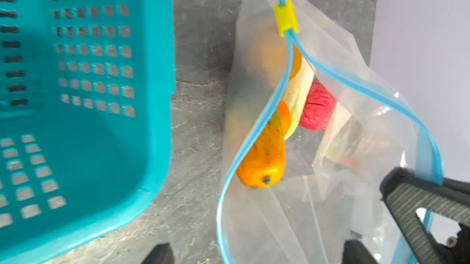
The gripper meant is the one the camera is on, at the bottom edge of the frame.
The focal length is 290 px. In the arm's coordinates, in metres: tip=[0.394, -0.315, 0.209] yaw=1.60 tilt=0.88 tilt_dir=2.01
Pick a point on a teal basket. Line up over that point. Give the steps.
Teal basket: pixel (124, 156)
Where the gripper would land: (124, 180)
Gap right in the image ≈ 0.005 m
Gap up in the image ≈ 0.009 m
Image right, in the arm's axes = (cos(yaw), sin(yaw)) = (cos(1.60), sin(1.60)) = (-0.029, 1.000)
Image up, in the arm's axes = (-sin(yaw), cos(yaw)) = (-1.000, -0.029)
Move = gap right · image right + gap up · image up = 0.005 · (-0.029, 1.000) + 0.009 · (-1.000, -0.029) = (-0.009, 0.005) m
New position = tip + move = (0.394, -0.315) + (-0.009, 0.005) = (0.385, -0.310) m
Distance to move = √((-0.009)² + 0.005²) = 0.010 m
Lined up to begin with (within 0.02 m)? 0.010 < 0.02, so yes
